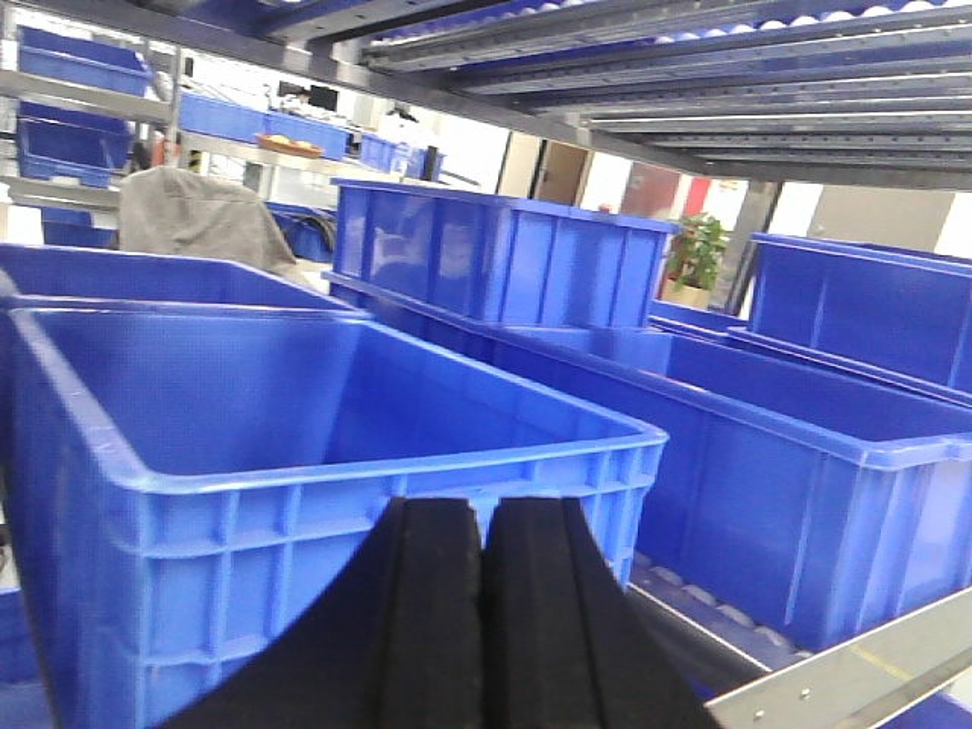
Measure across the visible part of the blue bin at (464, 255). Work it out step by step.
Actual span ≈ 48.9 cm
Opposite edges: (339, 240), (656, 279)
Span in the image = sqrt((656 - 339)^2 + (279 - 240)^2) = 319 px
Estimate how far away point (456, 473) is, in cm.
36.3
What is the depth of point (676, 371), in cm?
104.9
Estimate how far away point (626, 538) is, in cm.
47.2
